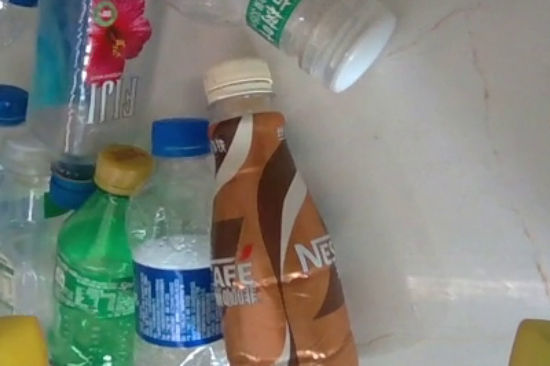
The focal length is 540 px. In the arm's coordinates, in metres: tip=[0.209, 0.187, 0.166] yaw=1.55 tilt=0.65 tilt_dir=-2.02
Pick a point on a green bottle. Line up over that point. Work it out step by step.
Green bottle: pixel (95, 319)
Going straight down, the gripper lands at: (495, 170)
Offset right in the picture ≈ -0.197 m
Offset up in the picture ≈ -0.106 m
Picture right, in the arm's axes = (cos(yaw), sin(yaw)) = (cos(1.55), sin(1.55)) = (0.021, 1.000)
Picture up, in the arm's axes = (-sin(yaw), cos(yaw)) = (-1.000, 0.021)
Move = offset right × picture right + offset up × picture up = -0.197 × (0.021, 1.000) + (-0.106) × (-1.000, 0.021) = (0.102, -0.199) m
New position = tip + move = (0.209, 0.187) + (0.102, -0.199) = (0.311, -0.012) m
Distance to move = √(0.102² + (-0.199)²) = 0.224 m
Lined up already (within 0.02 m)? 0.224 ≥ 0.02, so no
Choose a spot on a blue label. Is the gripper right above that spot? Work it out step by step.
Blue label: pixel (178, 310)
Going straight down, the gripper lands at: (495, 170)
Offset right in the picture ≈ -0.129 m
Offset up in the picture ≈ -0.079 m
Picture right, in the arm's axes = (cos(yaw), sin(yaw)) = (cos(1.55), sin(1.55)) = (0.021, 1.000)
Picture up, in the arm's axes = (-sin(yaw), cos(yaw)) = (-1.000, 0.021)
Move = offset right × picture right + offset up × picture up = -0.129 × (0.021, 1.000) + (-0.079) × (-1.000, 0.021) = (0.076, -0.131) m
New position = tip + move = (0.209, 0.187) + (0.076, -0.131) = (0.285, 0.056) m
Distance to move = √(0.076² + (-0.131)²) = 0.151 m
Lined up (within 0.02 m)? 0.151 ≥ 0.02, so no
